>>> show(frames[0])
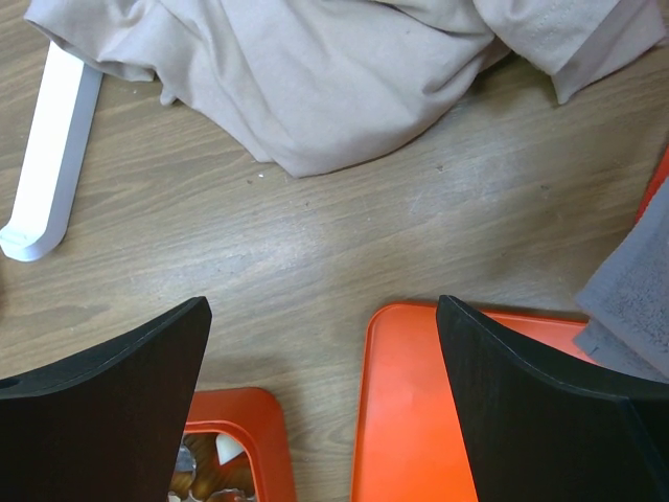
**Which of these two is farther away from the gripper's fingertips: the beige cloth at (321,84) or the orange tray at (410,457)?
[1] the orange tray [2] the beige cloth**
[1]

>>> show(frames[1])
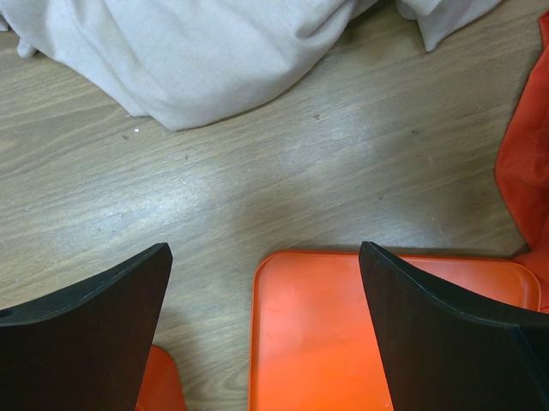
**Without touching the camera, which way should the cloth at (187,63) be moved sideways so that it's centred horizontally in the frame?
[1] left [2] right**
[2]

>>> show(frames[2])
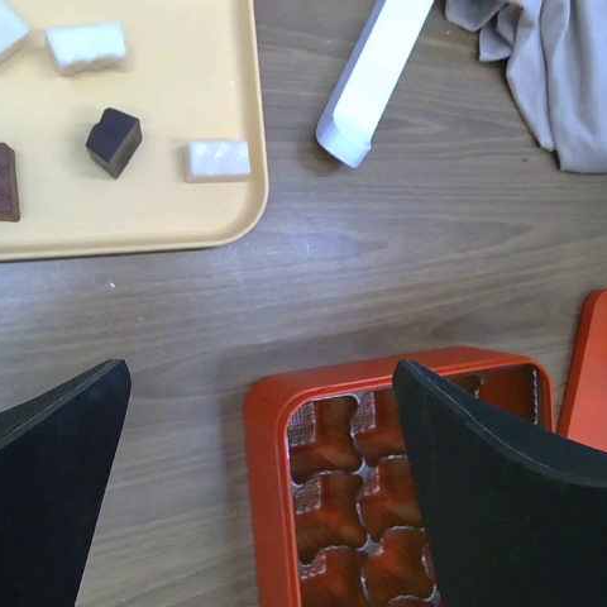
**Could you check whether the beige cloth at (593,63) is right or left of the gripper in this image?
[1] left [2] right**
[2]

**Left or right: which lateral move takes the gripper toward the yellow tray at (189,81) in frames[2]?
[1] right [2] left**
[2]

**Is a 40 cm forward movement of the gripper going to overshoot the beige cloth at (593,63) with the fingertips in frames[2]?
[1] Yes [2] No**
[1]

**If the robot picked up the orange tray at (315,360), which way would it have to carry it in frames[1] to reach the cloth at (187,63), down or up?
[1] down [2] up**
[2]

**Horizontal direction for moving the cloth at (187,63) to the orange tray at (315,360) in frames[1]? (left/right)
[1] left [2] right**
[2]

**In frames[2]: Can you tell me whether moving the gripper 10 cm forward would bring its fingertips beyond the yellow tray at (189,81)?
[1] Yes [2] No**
[2]

